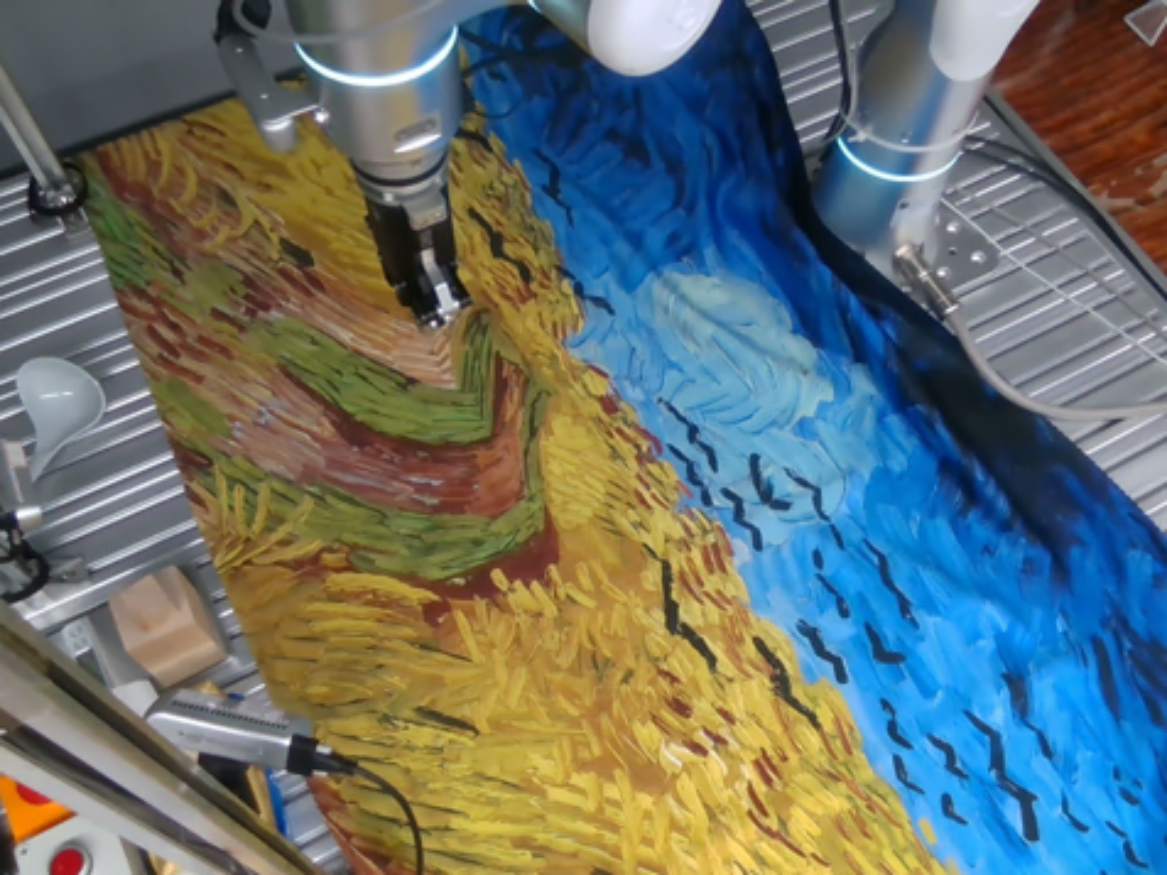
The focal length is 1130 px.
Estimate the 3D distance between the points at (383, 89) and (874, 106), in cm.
51.3
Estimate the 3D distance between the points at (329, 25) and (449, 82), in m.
0.096
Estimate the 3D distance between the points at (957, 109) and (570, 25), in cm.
49.3
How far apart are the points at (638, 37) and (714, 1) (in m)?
0.058
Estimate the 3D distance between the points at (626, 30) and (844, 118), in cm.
50.4
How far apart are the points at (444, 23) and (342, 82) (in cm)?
7.4
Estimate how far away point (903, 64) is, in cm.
97.1
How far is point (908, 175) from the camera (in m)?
1.075
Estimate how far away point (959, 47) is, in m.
0.927
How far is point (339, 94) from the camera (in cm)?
70.1
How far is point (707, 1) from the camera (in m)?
0.649
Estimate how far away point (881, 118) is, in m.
1.027
